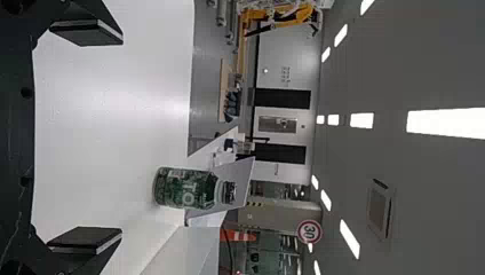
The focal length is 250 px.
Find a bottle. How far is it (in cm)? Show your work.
Position in the image: (188, 189)
Edge pixels: (155, 186), (234, 193)
Span in the image = √((234 − 155)² + (193 − 186)²) = 79 px
True span ≈ 12.9 cm
Depth = focal length × true span / span in the image = 250 × 12.9 / 79 = 40.8 cm
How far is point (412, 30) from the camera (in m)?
3.382
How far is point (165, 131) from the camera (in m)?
0.438
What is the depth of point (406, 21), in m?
3.567
